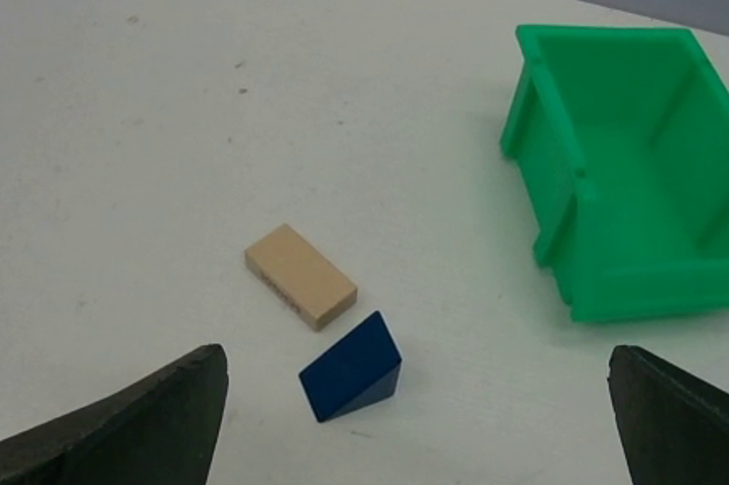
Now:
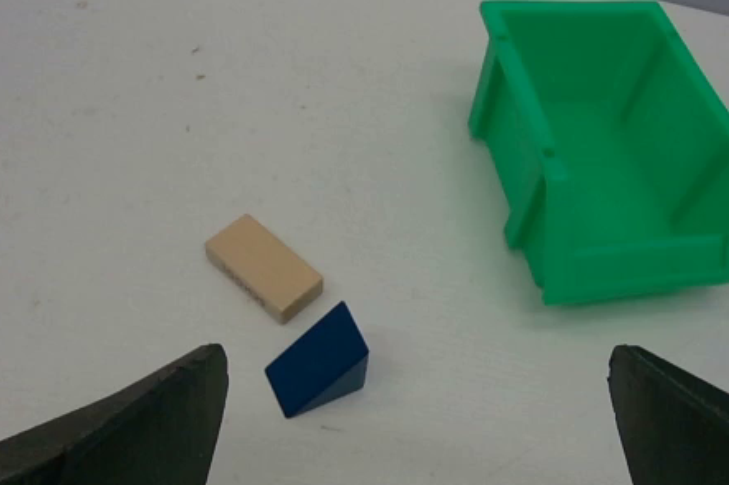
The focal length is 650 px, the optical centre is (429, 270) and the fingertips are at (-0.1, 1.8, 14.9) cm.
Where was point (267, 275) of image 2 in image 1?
[304, 284]
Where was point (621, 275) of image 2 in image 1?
[648, 295]
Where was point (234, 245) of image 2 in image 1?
[272, 253]
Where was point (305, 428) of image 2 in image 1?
[336, 432]
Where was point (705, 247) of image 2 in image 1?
out of view
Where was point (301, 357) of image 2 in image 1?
[335, 364]
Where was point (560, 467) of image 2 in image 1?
[584, 481]
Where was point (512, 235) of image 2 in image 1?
[542, 253]
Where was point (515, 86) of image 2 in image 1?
[549, 107]
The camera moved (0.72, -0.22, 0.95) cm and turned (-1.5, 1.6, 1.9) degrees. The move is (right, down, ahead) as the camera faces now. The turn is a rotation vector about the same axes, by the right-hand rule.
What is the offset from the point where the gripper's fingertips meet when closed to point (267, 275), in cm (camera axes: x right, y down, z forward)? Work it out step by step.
Match in image 1: (304, 284)
Lens distortion: small
Corrected for the turn = (304, 284) rotated by (1.5, -1.6, -1.9) degrees = (285, 271)
Disparity in x = 285 - 267 = 18 px
Pixels from centre = 285 - 429 = -144 px
Depth = (focal length * move right - pixels from centre * move ahead) / disparity = (650 * 0.72 - (-144) * 0.95) / 18 = (468 - (-136.8)) / 18 = 604.8 / 18 = 33.6 cm
Right of the camera = (x - centre x) * depth / focal length = (267 - 429) * 33.6 / 650 = -8.4 cm
Down from the camera = (y - centre y) * depth / focal length = (275 - 270) * 33.6 / 650 = 0.3 cm
From the fingertips = (right, down, depth) - fingertips = (-8.4, 0.3, 33.6) - (-0.1, 1.8, 14.9) = (-8.3, -1.5, 18.7) cm
Would closing now pinch that exact spot? no
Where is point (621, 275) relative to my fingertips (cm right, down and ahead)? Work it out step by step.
Match in image 1: (648, 295)
Lens distortion: small
Corrected for the turn = (648, 295) rotated by (1.5, -1.6, -1.9) degrees = (628, 271)
Disparity in x = 628 - 621 = 7 px, too small to triangulate
Depth: about 33.7 cm
Right of the camera = (x - centre x) * depth / focal length = (621 - 429) * 33.7 / 650 = 10.0 cm
Down from the camera = (y - centre y) * depth / focal length = (275 - 270) * 33.7 / 650 = 0.3 cm
From the fingertips = (right, down, depth) - fingertips = (10.0, 0.3, 33.7) - (-0.1, 1.8, 14.9) = (10.1, -1.5, 18.8) cm
Would closing now pinch that exact spot? no
